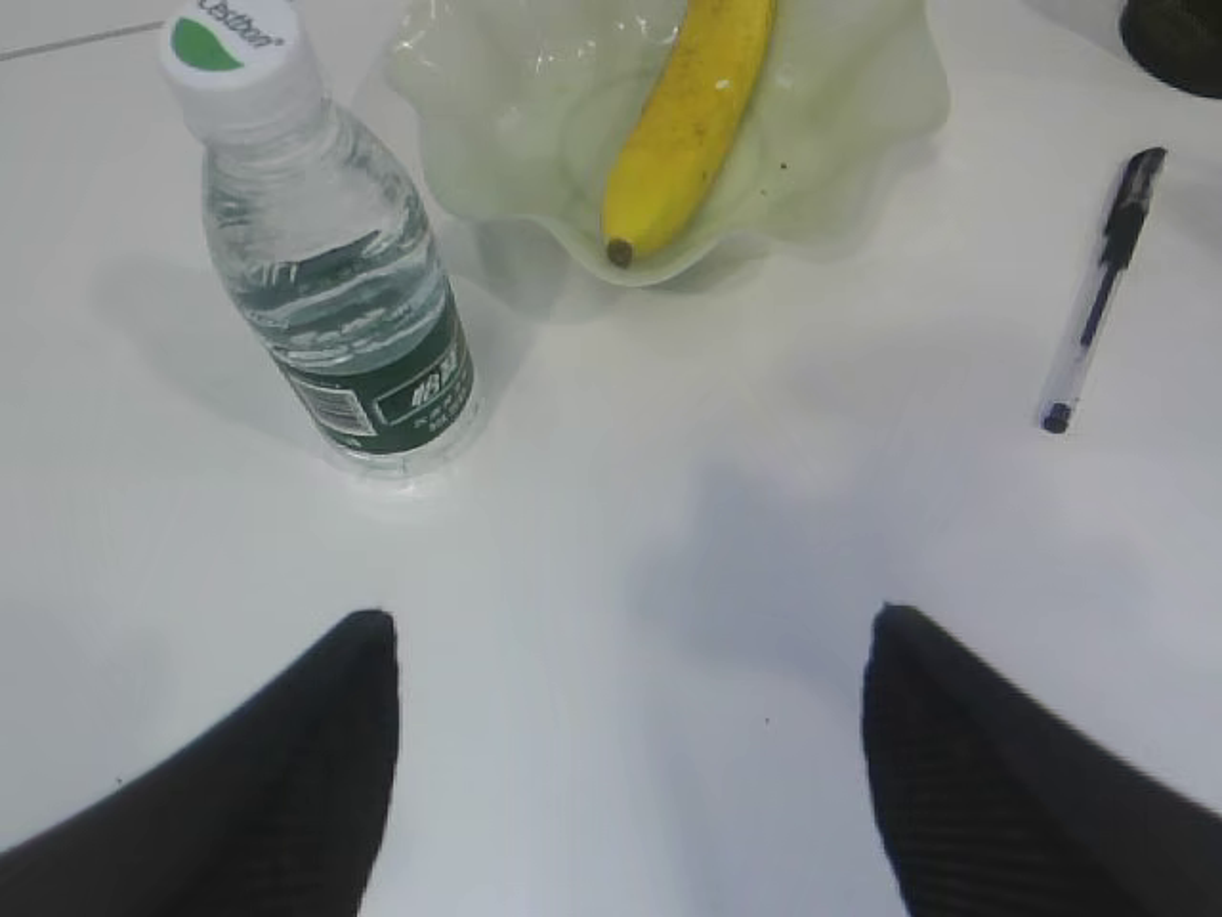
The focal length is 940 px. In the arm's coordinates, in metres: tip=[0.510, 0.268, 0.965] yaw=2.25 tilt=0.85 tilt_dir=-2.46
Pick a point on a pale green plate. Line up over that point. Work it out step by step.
Pale green plate: pixel (812, 138)
Going straight down, the gripper lands at: (619, 818)
Gap right in the image ≈ 0.084 m
Gap up in the image ≈ 0.277 m
Image right, in the arm's axes = (cos(yaw), sin(yaw)) = (cos(2.25), sin(2.25)) = (-0.628, 0.778)
Image up, in the arm's axes = (-sin(yaw), cos(yaw)) = (-0.778, -0.628)
Move = gap right × image right + gap up × image up = 0.084 × (-0.628, 0.778) + 0.277 × (-0.778, -0.628) = (-0.268, -0.109) m
Goal = tip + move = (0.510, 0.268) + (-0.268, -0.109) = (0.242, 0.159) m
Distance to move = √((-0.268)² + (-0.109)²) = 0.289 m
Lined up already (within 0.02 m)? 0.289 ≥ 0.02, so no
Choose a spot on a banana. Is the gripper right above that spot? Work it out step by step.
Banana: pixel (686, 113)
Going straight down, the gripper lands at: (619, 818)
Gap right in the image ≈ 0.026 m
Gap up in the image ≈ 0.261 m
Image right, in the arm's axes = (cos(yaw), sin(yaw)) = (cos(2.25), sin(2.25)) = (-0.628, 0.778)
Image up, in the arm's axes = (-sin(yaw), cos(yaw)) = (-0.778, -0.628)
Move = gap right × image right + gap up × image up = 0.026 × (-0.628, 0.778) + 0.261 × (-0.778, -0.628) = (-0.219, -0.144) m
Goal = tip + move = (0.510, 0.268) + (-0.219, -0.144) = (0.291, 0.124) m
Distance to move = √((-0.219)² + (-0.144)²) = 0.262 m
Lined up (within 0.02 m)? 0.262 ≥ 0.02, so no
